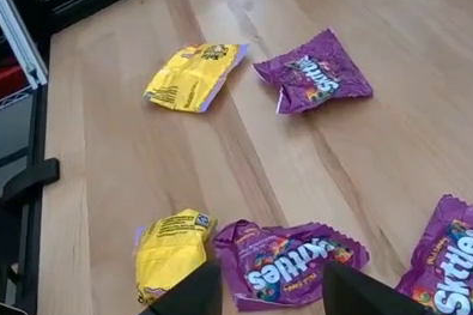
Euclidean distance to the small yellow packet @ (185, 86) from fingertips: 26.3 centimetres
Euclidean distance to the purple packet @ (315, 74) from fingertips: 22.8 centimetres
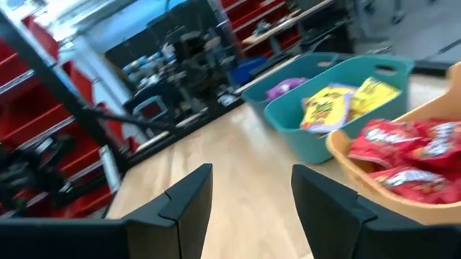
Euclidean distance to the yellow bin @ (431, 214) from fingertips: 14.1 centimetres
